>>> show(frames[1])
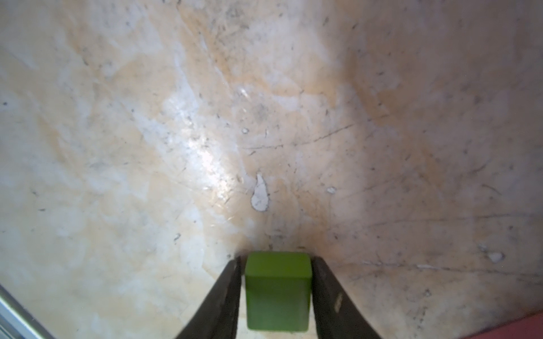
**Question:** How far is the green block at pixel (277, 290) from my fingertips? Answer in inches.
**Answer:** 0.4

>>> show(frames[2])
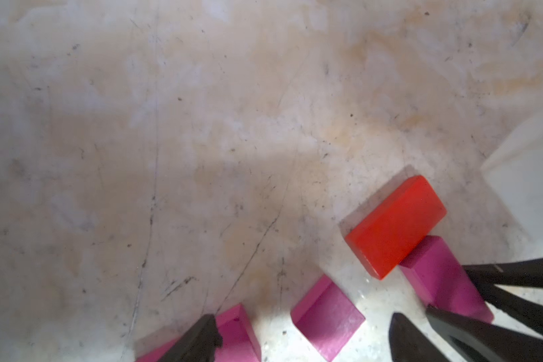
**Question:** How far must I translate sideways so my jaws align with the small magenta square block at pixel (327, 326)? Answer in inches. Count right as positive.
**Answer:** 0.6

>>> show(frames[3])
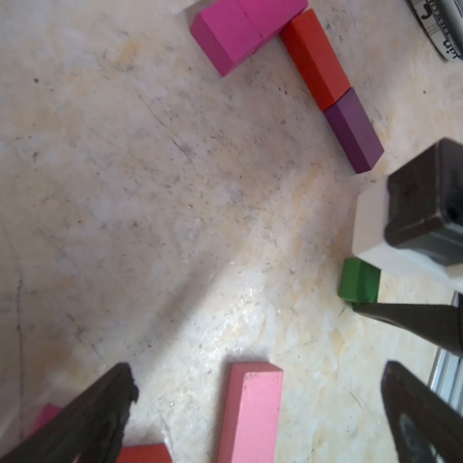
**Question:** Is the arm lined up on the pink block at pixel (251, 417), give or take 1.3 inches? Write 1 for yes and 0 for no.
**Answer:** 0

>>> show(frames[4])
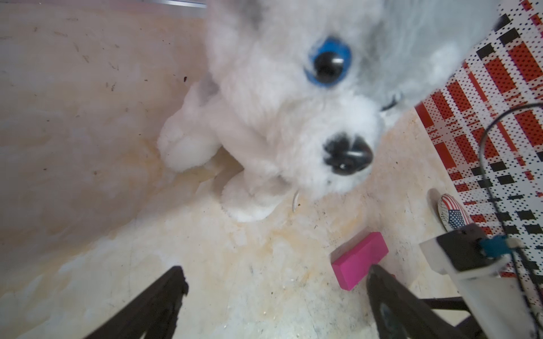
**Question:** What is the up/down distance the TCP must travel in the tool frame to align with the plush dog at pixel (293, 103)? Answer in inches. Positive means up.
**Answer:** 3.0

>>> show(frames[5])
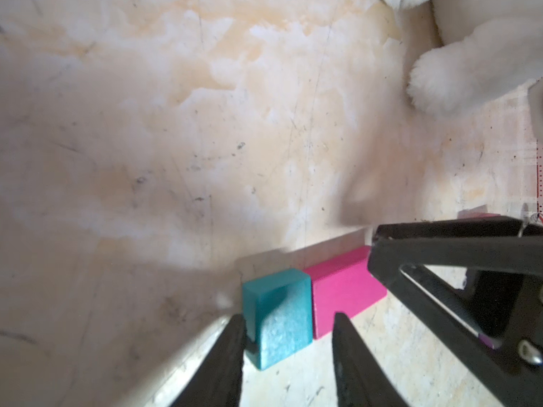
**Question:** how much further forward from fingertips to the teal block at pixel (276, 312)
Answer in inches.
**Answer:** 0.3

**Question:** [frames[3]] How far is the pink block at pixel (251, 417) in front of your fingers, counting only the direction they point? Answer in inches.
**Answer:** 0.8

